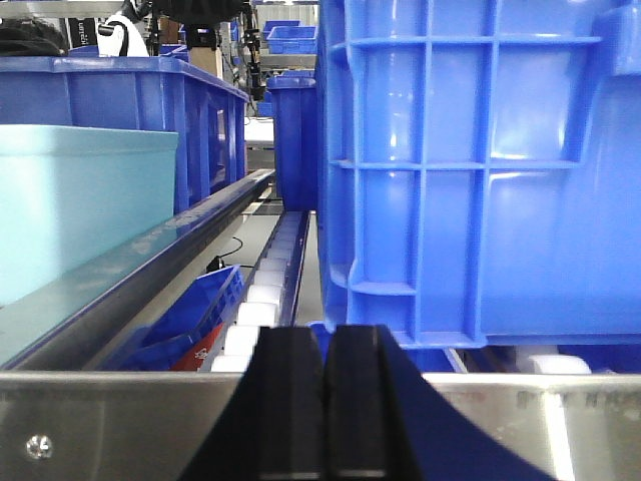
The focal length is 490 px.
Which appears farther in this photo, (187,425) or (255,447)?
(187,425)

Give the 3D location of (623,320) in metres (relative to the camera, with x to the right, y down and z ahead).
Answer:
(0.154, 0.049, 0.253)

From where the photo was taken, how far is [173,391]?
0.179 meters

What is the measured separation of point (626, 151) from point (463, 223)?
0.081 metres

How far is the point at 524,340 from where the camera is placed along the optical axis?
0.842 feet

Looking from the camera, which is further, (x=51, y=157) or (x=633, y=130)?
(x=51, y=157)

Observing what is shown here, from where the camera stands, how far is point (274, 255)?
0.454m

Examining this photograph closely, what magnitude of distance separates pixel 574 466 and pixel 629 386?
0.038 m

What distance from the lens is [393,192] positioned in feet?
0.779

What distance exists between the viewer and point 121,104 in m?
0.487

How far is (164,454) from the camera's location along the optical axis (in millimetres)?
189

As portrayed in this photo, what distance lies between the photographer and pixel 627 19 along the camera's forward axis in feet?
0.667

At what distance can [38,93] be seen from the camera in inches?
18.95

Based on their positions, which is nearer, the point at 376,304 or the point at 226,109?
the point at 376,304

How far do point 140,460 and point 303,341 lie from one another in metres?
0.127

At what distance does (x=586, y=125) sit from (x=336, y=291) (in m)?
0.143

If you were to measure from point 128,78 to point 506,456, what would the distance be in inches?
19.40

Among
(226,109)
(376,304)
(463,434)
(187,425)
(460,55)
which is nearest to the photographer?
(463,434)

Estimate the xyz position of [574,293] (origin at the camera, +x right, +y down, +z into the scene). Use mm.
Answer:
(127, 35, 249)

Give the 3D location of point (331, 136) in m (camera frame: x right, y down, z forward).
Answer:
(0.006, -0.044, 0.250)

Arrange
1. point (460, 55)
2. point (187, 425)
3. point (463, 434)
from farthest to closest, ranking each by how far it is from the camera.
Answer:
point (460, 55) > point (187, 425) > point (463, 434)

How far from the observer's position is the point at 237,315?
1.052ft
